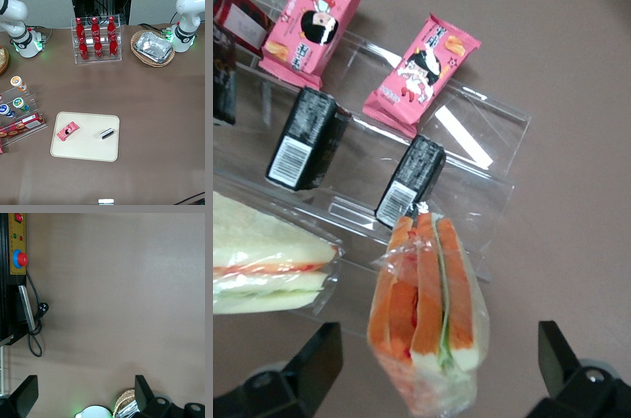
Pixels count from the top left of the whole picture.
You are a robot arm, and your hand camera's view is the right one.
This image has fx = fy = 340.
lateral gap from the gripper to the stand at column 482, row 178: right: 3.0 cm
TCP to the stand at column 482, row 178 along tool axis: 25.6 cm
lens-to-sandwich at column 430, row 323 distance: 15.7 cm
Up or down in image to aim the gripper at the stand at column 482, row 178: up
